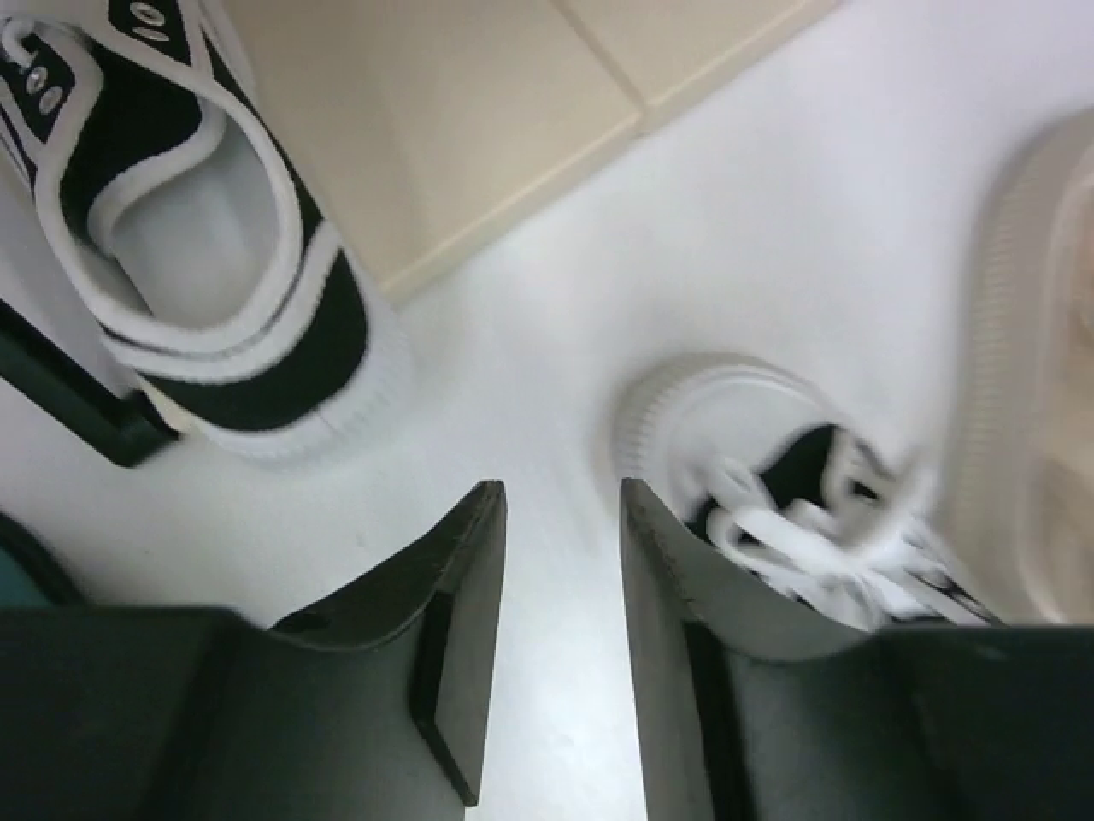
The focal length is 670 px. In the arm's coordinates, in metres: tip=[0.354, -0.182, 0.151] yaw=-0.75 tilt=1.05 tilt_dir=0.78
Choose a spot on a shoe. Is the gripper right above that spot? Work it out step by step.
Shoe: pixel (217, 281)
Going straight down, the gripper lands at: (541, 513)
Error right in the picture ≈ -0.124 m
Error up in the picture ≈ 0.085 m
Picture right, in the arm's axes = (cos(yaw), sin(yaw)) = (cos(-0.75), sin(-0.75)) = (0.732, -0.682)
Picture up, in the arm's axes = (-sin(yaw), cos(yaw)) = (0.682, 0.732)
Move = error right * picture right + error up * picture up = -0.124 * (0.732, -0.682) + 0.085 * (0.682, 0.732) = (-0.033, 0.147) m
Target = tip + move = (0.354, -0.182) + (-0.033, 0.147) = (0.321, -0.035) m
Distance to move = sqrt((-0.033)^2 + 0.147^2) = 0.151 m
Lined up (within 0.02 m)? 0.151 >= 0.02, so no
